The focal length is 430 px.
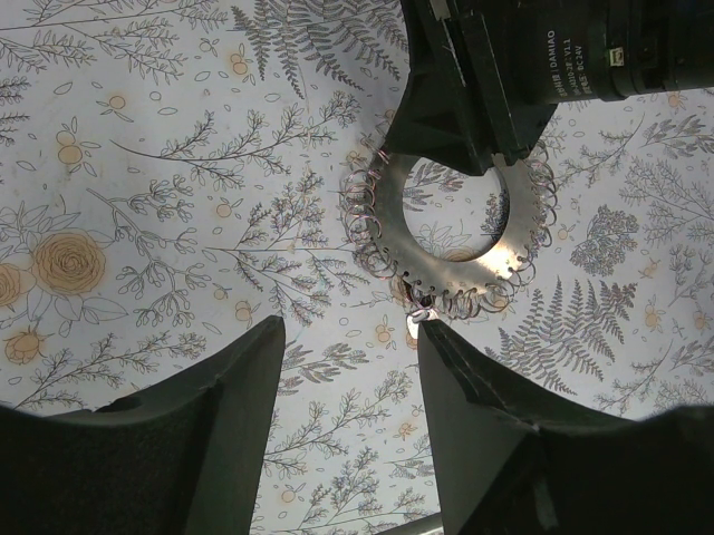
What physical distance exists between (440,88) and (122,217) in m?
0.202

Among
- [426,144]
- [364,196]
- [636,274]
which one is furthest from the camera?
[636,274]

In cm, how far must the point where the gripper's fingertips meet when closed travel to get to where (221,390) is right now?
6.9

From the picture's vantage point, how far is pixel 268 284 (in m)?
0.292

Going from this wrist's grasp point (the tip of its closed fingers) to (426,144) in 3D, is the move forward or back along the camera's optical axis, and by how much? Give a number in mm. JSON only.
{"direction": "forward", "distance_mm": 106}

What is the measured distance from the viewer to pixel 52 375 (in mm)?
260

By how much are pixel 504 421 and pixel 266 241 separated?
0.794 feet

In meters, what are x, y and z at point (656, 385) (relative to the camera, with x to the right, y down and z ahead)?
(0.267, 0.101, 0.386)

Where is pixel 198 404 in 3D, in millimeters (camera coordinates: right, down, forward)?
(-28, 23, 75)

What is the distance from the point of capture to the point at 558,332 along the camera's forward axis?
1.166 feet

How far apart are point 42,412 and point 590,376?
403 mm

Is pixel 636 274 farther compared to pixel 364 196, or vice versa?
pixel 636 274

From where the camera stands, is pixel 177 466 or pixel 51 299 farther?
pixel 51 299

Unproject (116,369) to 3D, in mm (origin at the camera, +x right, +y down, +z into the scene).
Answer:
(-152, 60, 269)

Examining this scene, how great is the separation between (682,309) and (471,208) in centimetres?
23.2

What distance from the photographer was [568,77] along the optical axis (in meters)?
0.171

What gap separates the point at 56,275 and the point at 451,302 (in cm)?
26.2

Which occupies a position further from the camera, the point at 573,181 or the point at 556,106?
the point at 573,181

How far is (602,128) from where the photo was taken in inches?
14.08

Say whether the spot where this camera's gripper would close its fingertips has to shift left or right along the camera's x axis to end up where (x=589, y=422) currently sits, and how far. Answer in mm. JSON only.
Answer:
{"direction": "right", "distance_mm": 38}

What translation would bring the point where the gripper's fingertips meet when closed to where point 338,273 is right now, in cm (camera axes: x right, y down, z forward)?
(-1.1, -1.8, 15.5)

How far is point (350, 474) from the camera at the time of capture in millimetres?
313

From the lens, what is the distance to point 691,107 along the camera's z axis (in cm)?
38.2

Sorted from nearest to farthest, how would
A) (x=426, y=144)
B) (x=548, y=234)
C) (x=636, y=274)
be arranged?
1. (x=426, y=144)
2. (x=548, y=234)
3. (x=636, y=274)

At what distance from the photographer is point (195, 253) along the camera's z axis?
0.279 meters

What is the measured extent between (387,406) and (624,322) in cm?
22.3

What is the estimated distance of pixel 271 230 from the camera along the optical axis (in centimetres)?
29.0
